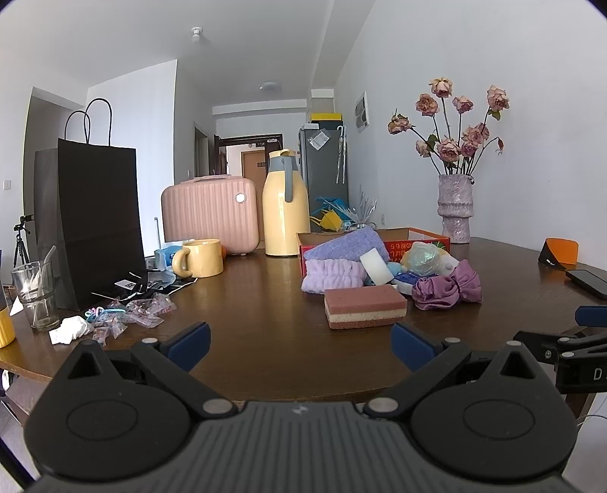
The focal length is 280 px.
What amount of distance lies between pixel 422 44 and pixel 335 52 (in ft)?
6.165

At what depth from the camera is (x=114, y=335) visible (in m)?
0.318

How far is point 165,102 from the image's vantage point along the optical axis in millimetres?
2624

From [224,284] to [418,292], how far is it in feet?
1.233

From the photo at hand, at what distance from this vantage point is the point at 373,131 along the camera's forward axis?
231.7cm

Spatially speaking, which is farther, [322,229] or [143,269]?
[322,229]

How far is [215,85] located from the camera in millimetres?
3498

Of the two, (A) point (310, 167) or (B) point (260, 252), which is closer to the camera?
(B) point (260, 252)

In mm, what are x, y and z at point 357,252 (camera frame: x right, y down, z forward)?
(102, 0, 508)

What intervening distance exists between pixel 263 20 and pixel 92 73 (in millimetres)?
2146

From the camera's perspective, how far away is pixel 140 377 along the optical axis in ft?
0.254

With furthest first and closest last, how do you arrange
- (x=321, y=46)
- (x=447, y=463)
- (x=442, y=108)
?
(x=321, y=46), (x=442, y=108), (x=447, y=463)

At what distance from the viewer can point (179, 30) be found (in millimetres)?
1951

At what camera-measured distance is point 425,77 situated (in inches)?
49.35

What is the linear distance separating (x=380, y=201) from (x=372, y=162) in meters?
0.391

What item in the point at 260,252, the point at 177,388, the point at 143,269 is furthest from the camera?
the point at 260,252

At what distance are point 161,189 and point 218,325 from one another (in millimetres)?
2924

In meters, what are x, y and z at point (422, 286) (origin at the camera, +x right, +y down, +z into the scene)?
(0.168, 0.047, 0.370)

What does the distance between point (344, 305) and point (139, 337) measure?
277mm

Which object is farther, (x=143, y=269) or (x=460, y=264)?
(x=143, y=269)

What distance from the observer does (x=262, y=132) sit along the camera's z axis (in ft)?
15.816

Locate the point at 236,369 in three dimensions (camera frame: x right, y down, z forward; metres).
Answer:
(-0.066, 0.119, 0.266)

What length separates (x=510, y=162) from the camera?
78.5cm
